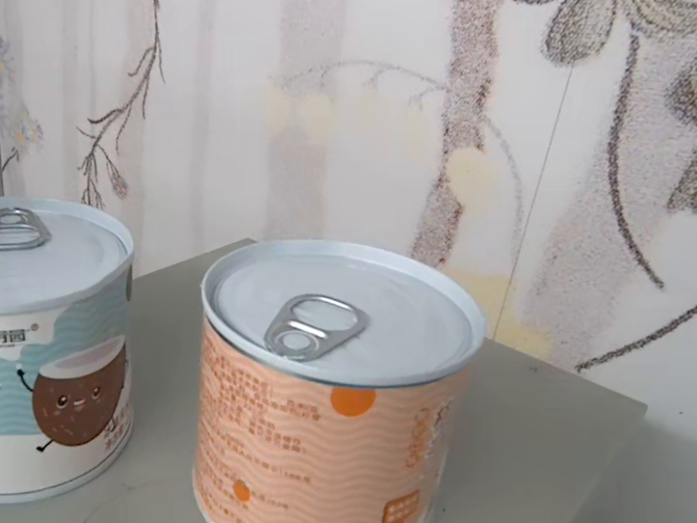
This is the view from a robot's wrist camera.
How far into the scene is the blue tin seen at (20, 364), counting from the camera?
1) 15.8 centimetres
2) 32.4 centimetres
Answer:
1
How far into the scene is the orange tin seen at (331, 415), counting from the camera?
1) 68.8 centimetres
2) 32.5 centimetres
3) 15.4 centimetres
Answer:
3
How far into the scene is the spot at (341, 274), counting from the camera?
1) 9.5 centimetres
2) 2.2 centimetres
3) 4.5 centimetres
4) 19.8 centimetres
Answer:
4
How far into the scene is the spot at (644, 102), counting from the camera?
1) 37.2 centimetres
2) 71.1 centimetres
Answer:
1
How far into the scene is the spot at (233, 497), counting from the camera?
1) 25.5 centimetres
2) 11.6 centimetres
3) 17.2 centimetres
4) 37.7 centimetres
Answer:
3
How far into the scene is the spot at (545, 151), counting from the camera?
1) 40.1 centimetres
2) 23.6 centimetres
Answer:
1
